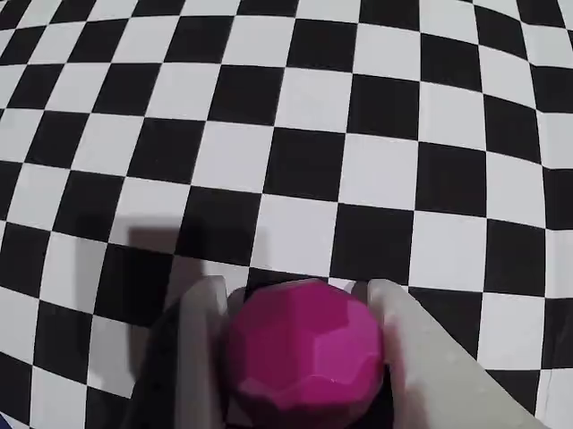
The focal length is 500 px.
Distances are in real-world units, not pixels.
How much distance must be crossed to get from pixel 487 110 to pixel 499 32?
0.118 feet

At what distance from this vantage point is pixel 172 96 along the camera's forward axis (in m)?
0.139

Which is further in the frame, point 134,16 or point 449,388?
point 134,16

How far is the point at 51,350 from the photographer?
112 millimetres

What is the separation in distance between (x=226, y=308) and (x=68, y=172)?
0.066 meters

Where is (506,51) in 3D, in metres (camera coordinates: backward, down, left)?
(-0.147, -0.054, -0.062)

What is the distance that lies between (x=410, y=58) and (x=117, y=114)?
9.2cm

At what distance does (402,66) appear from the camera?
0.142m

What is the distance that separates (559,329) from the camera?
11.7 cm

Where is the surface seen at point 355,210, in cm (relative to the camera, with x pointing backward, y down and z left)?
(-12.8, 0.0, -0.9)

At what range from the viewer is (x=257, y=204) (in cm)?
12.8

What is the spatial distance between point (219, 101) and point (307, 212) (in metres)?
0.043

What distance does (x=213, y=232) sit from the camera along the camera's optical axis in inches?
4.94

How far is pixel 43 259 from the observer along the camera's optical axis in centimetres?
12.0

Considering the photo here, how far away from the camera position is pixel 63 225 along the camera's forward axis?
12.4 cm

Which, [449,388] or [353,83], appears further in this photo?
[353,83]

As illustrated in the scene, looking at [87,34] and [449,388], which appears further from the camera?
[87,34]
